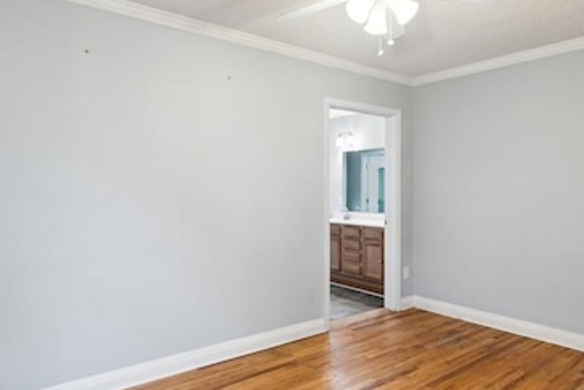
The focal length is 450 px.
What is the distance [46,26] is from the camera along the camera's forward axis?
8.78 ft

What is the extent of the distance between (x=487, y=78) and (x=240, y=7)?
2.42 m

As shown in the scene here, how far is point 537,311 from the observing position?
145 inches

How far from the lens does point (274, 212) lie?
368 cm

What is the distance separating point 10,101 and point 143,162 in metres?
0.79

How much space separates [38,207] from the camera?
266 cm

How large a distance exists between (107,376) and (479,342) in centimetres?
278

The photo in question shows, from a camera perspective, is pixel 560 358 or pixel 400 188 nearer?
pixel 560 358

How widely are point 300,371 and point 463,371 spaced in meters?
1.13

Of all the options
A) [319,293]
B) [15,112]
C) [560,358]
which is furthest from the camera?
[319,293]

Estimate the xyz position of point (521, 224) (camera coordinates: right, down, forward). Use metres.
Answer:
(2.00, 0.25, 3.79)

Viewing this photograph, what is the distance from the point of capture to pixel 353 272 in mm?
5474

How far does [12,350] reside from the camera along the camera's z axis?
2590 mm

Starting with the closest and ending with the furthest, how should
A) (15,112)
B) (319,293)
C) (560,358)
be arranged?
(15,112) → (560,358) → (319,293)

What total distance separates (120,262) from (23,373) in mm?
757

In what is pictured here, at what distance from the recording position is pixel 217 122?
11.0ft

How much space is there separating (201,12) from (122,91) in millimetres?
748

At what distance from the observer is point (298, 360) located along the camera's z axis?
11.0 feet

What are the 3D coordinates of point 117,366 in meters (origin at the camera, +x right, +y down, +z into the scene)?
(-1.09, 1.08, 2.95)

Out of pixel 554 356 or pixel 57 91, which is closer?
pixel 57 91

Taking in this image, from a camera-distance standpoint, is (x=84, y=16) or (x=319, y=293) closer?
(x=84, y=16)

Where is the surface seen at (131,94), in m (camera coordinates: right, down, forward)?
(-1.03, -0.66, 2.97)

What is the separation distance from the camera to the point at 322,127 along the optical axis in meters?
3.92
